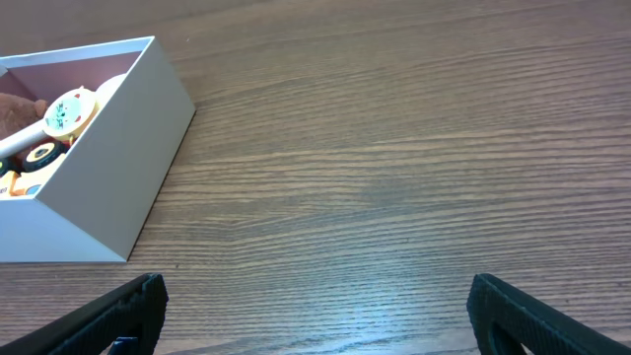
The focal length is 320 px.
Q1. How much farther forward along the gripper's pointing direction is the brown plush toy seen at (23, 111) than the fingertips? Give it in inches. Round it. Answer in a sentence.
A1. To be level with the brown plush toy seen at (23, 111), the gripper must still advance 9 in.

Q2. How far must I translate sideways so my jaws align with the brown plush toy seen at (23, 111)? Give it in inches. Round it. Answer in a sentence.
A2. The side offset from the fingertips to the brown plush toy seen at (23, 111) works out to 11 in left.

